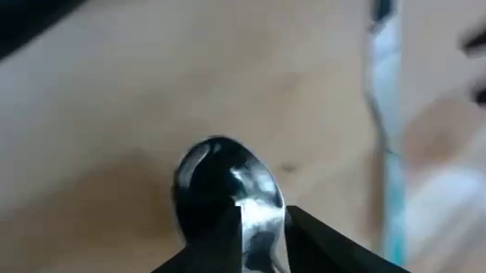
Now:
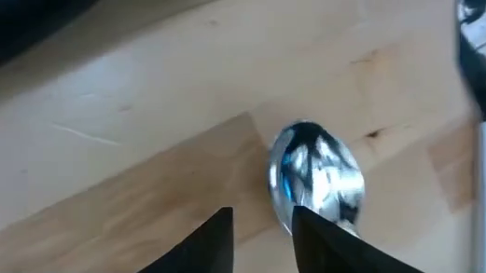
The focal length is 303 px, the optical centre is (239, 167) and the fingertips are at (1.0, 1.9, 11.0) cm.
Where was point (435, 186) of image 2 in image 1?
[345, 218]
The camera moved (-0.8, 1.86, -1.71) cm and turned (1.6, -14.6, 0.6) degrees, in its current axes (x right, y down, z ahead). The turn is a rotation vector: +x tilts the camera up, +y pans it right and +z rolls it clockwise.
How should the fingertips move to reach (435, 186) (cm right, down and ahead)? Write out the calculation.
In image 1: (345, 218)
Lens distortion: small
Without the rotation = (345, 218) rotated by (-1.6, 14.6, -0.6) degrees = (444, 233)
Disparity in y = 233 - 186 = 47 px
Pixels from centre = 233 - 167 = 66 px
Depth = (focal length * move down - pixels from centre * move ahead) / disparity = (303 * 1.86 - 66 * (-1.71)) / 47 = (563.58 - (-112.86)) / 47 = 676.44 / 47 = 14.4 cm
Right of the camera = (x - centre x) * depth / focal length = (435 - 239) * 14.4 / 303 = 9.3 cm
Down from the camera = (y - centre y) * depth / focal length = (186 - 167) * 14.4 / 303 = 0.9 cm
Offset = (right, down, depth) - fingertips = (9.3, 0.9, 14.4) - (1.0, 1.9, 11.0) = (8.3, -1.0, 3.4) cm
Would the fingertips close on that exact spot? no
